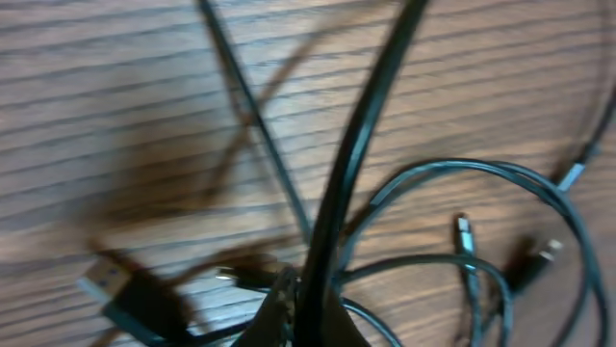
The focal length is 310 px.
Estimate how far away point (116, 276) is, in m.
0.109
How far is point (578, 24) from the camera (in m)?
0.180
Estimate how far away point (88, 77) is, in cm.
10.4
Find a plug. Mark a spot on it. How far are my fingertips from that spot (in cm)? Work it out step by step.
Where the fingertips would meet: at (305, 285), depth ~ 9.5 cm
Plug: at (141, 306), depth ~ 10.9 cm
Ahead = object depth - fingertip depth = 10.9 - 9.5 = 1.4 cm
Right of the fingertips ~ -5.8 cm
Down from the fingertips ~ 1.3 cm
Straight-line distance = sqrt(ahead**2 + right**2 + down**2) = sqrt(1.4**2 + (-5.8)**2 + 1.3**2) = 6.1 cm
